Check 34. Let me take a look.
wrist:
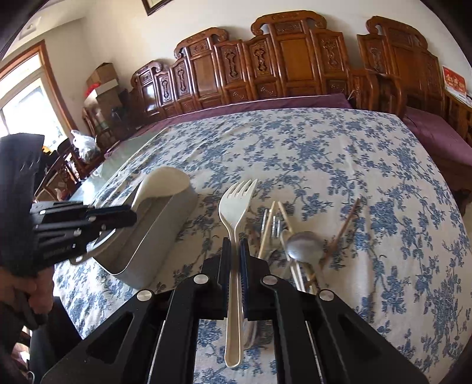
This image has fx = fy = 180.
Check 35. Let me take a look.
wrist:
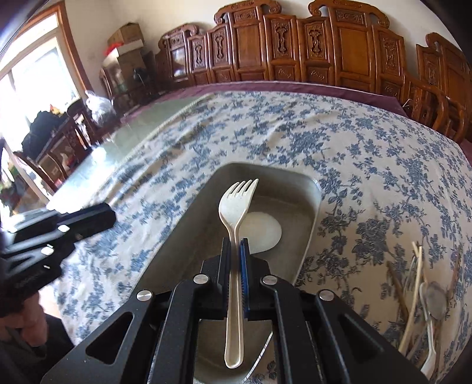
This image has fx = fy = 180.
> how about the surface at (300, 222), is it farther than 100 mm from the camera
Yes
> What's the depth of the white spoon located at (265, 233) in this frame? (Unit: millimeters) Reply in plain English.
The white spoon located at (265, 233) lies at roughly 189 mm from the camera.
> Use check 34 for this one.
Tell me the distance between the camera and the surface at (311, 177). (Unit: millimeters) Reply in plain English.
From the lens, the surface at (311, 177) is about 292 mm away.
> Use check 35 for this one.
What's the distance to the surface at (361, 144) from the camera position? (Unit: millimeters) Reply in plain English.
From where the picture was taken, the surface at (361, 144) is about 273 mm away.
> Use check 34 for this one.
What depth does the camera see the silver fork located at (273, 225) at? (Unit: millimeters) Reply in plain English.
The z-distance from the camera to the silver fork located at (273, 225) is 246 mm.
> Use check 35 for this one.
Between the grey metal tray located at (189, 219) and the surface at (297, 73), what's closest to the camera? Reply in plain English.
Between the surface at (297, 73) and the grey metal tray located at (189, 219), the nearer to the camera turns out to be the grey metal tray located at (189, 219).
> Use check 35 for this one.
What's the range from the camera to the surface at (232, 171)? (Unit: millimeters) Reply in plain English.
The surface at (232, 171) is at a depth of 219 mm.
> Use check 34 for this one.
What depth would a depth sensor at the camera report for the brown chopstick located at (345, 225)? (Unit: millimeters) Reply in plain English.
Looking through the camera, the brown chopstick located at (345, 225) is about 210 mm away.
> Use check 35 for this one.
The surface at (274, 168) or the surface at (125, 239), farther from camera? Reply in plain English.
Between the surface at (274, 168) and the surface at (125, 239), the more distant from the lens is the surface at (125, 239).
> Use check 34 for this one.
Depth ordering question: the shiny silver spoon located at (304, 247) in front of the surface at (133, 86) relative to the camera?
Yes
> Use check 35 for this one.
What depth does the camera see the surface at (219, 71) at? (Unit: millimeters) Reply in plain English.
The estimated depth of the surface at (219, 71) from the camera is 1164 mm.
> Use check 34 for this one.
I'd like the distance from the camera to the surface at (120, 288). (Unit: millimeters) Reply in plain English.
The surface at (120, 288) sits 229 mm from the camera.
